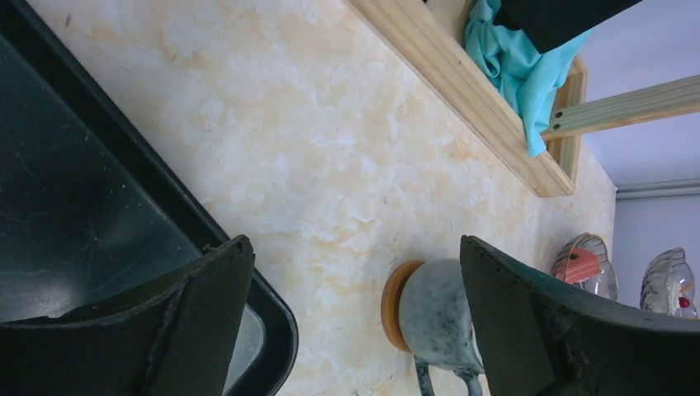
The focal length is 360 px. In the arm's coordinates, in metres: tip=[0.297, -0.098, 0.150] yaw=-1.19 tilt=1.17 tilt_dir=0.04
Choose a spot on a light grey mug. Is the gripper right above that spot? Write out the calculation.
Light grey mug: at (433, 305)
Spot straight below the gripper: (238, 251)
Offset right in the picture ≈ 0.141 m
Offset up in the picture ≈ -0.041 m
Picture right, in the arm's axes = (cos(yaw), sin(yaw)) = (cos(-1.19), sin(-1.19)) = (0.372, -0.928)
Picture up, in the arm's axes = (-sin(yaw), cos(yaw)) = (0.928, 0.372)
Move = offset right × picture right + offset up × picture up = 0.141 × (0.372, -0.928) + (-0.041) × (0.928, 0.372) = (0.014, -0.146) m
Goal = tip + move = (0.297, -0.098) + (0.014, -0.146) = (0.311, -0.244) m
Length of the move = √(0.014² + (-0.146)²) = 0.147 m
Lined up (within 0.02 m)? 0.147 ≥ 0.02, so no
